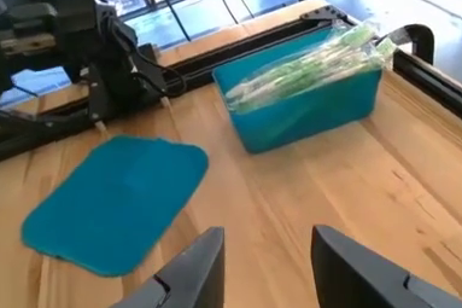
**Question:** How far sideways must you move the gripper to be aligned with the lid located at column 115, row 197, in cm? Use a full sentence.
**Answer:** Taken left-right from the claw, the lid located at column 115, row 197 is located 16.0 centimetres to the left.

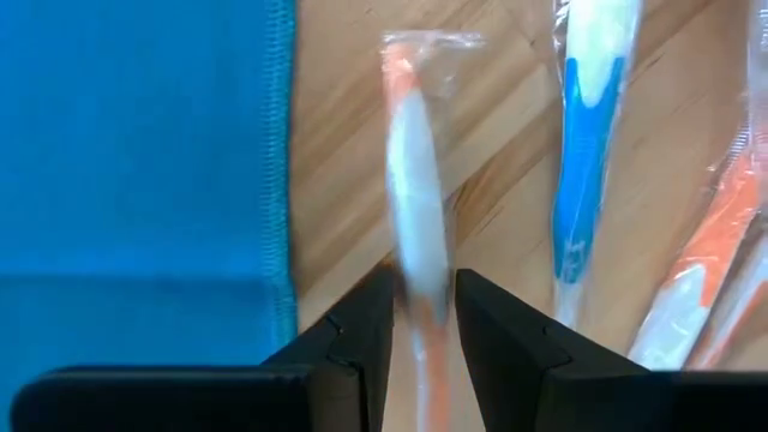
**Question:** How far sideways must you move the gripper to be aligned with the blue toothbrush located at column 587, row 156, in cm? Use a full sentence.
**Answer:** Taken left-right from the claw, the blue toothbrush located at column 587, row 156 is located 4.1 centimetres to the right.

